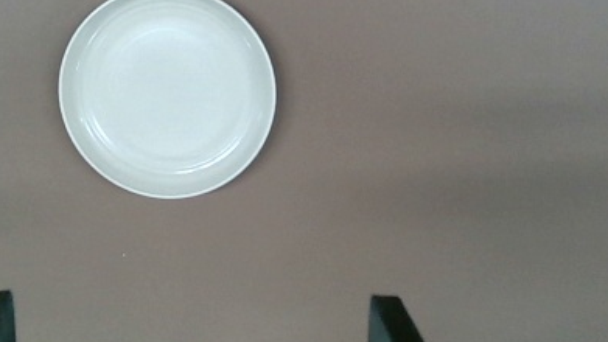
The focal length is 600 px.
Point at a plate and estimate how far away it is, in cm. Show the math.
Position in the image: (165, 67)
Endpoints: (59, 92), (276, 92)
Size in the image = 276 - 59 = 217 px
Actual size ≈ 19.9 cm
Depth = focal length * actual size / size in the image = 600 * 19.9 / 217 = 55.0 cm
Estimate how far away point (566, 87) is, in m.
0.555
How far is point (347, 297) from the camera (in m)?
0.604
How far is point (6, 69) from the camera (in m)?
0.575
